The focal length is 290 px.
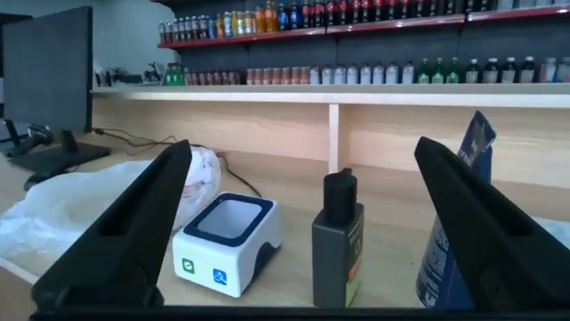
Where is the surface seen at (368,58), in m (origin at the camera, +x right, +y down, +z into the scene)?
(0.584, -0.691, 1.983)

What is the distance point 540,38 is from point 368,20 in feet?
2.952

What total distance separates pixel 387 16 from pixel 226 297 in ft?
6.099

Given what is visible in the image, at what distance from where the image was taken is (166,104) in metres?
0.844

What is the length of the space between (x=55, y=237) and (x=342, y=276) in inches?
15.21

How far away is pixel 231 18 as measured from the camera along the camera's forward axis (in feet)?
6.989

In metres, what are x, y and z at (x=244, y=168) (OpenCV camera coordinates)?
(-0.089, 0.021, 0.666)

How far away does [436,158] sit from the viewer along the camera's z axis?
4.27 inches

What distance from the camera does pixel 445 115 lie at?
524 millimetres

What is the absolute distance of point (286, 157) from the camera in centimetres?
69.1

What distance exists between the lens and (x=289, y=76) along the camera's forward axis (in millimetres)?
2041

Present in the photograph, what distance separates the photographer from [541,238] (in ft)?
0.239

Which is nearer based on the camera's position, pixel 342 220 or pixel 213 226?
pixel 342 220

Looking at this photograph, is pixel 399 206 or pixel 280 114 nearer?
pixel 399 206

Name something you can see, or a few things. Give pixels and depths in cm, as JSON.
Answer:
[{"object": "scanner", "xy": [227, 242], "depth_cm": 31.8}]

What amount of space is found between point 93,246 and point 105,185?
54.6 centimetres

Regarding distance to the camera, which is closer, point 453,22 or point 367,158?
point 367,158

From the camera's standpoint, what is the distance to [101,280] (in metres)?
0.062
